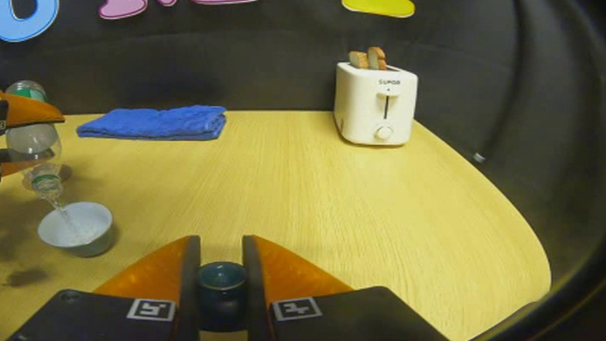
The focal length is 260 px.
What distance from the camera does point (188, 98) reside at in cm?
55.2

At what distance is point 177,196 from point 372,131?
341 millimetres

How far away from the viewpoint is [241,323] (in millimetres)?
93

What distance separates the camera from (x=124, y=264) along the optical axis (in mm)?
187

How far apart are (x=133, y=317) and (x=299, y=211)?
0.823ft

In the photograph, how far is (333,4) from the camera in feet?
1.40

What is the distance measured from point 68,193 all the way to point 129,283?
0.32 m

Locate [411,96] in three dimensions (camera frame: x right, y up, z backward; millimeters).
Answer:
(208, 140, -416)

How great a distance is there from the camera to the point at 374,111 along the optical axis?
42.8 cm

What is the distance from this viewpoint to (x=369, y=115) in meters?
0.43

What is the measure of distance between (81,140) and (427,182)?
27.17 inches

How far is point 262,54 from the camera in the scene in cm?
50.0

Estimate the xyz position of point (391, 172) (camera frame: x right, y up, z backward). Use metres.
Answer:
(0.145, -0.006, -0.396)

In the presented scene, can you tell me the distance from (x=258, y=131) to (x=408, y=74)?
1.055 ft

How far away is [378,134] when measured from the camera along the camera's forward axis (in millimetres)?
447

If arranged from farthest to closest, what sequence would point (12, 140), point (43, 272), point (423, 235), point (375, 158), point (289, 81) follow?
1. point (289, 81)
2. point (375, 158)
3. point (423, 235)
4. point (43, 272)
5. point (12, 140)

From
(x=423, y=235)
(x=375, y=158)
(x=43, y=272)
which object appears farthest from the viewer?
(x=375, y=158)

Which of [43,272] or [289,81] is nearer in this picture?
[43,272]

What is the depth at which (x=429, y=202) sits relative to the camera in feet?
1.08

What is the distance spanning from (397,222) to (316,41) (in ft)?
1.42

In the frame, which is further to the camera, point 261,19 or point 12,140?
point 261,19

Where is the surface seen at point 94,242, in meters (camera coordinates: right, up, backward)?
(-0.180, -0.081, -0.170)

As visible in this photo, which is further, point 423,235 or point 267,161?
point 267,161
